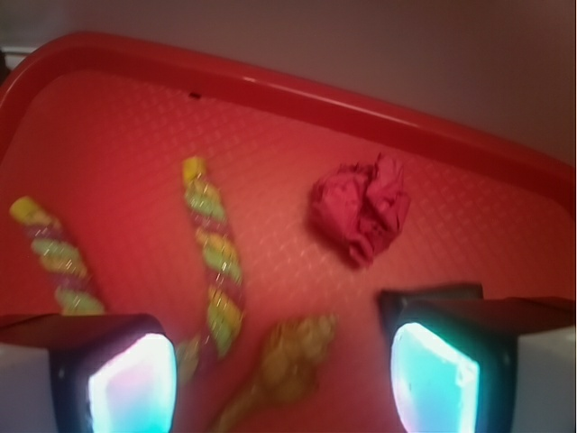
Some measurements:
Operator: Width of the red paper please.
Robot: Just about 0.051 m.
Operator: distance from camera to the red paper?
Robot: Approximately 0.144 m.
